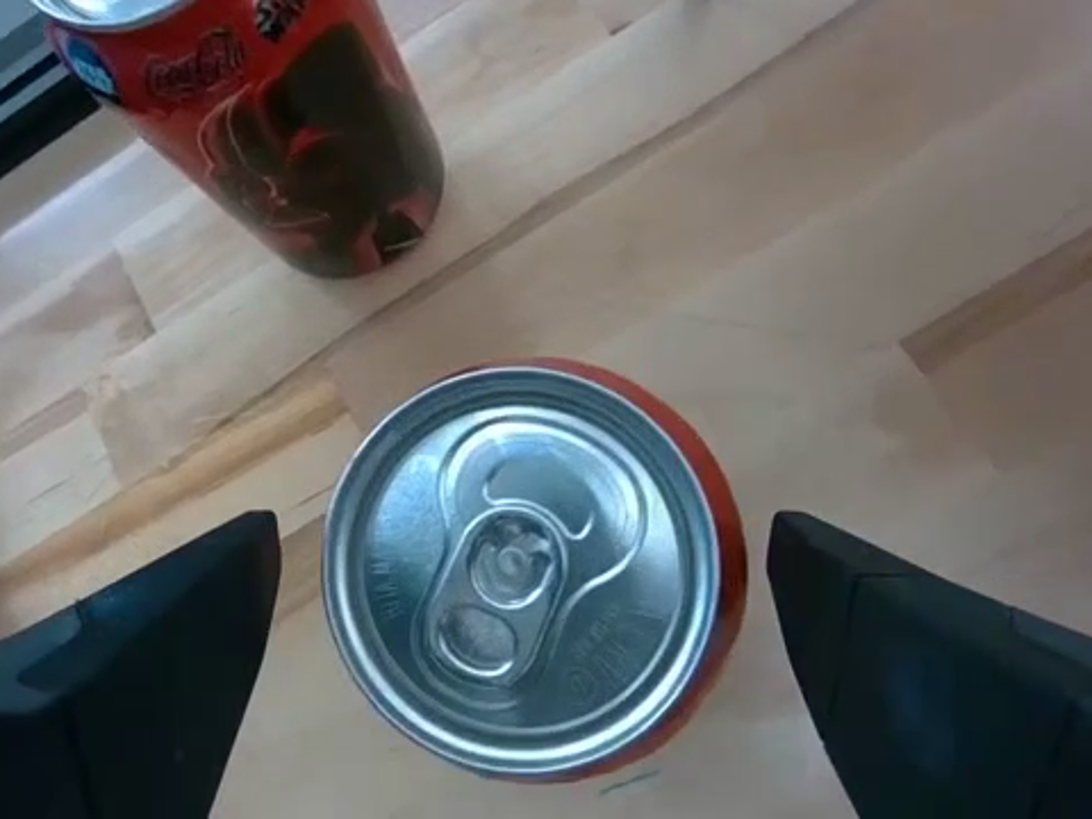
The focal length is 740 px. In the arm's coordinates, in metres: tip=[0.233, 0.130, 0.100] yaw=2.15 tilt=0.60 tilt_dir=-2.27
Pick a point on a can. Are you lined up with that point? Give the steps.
Can: pixel (538, 553)
Where the gripper would land if lowered vertically: (518, 544)
Offset right in the image ~ 0.004 m
Offset up in the image ~ -0.001 m
Image right, in the arm's axes = (cos(yaw), sin(yaw)) = (cos(2.15), sin(2.15)) = (-0.547, 0.837)
Image up, in the arm's axes = (-sin(yaw), cos(yaw)) = (-0.837, -0.547)
Move = offset right * image right + offset up * image up = 0.004 * (-0.547, 0.837) + (-0.001) * (-0.837, -0.547) = (-0.001, 0.004) m
Target = tip + move = (0.233, 0.130) + (-0.001, 0.004) = (0.232, 0.134) m
Distance to move = sqrt((-0.001)**2 + 0.004**2) = 0.004 m
Lined up (within 0.02 m)? 0.004 < 0.02, so yes
